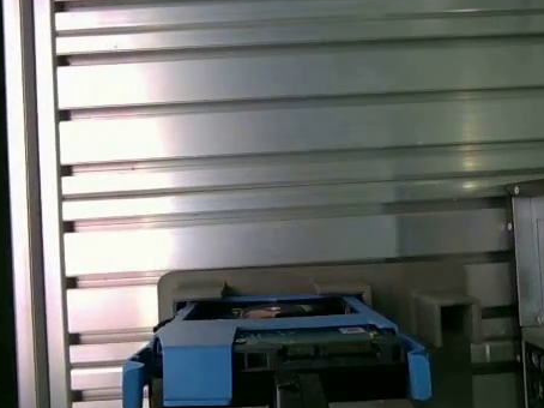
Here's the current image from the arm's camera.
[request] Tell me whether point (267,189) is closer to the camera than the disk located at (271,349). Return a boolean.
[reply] false
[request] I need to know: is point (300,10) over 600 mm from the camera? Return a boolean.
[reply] false
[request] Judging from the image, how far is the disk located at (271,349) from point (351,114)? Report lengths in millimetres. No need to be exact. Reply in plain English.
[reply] I'd say 208 mm.
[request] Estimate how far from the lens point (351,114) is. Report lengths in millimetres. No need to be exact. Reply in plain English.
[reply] The depth is 342 mm.
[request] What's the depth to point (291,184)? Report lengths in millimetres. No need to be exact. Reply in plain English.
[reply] Depth: 339 mm.
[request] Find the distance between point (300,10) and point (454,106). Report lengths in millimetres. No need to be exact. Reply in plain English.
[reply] Looks like 132 mm.
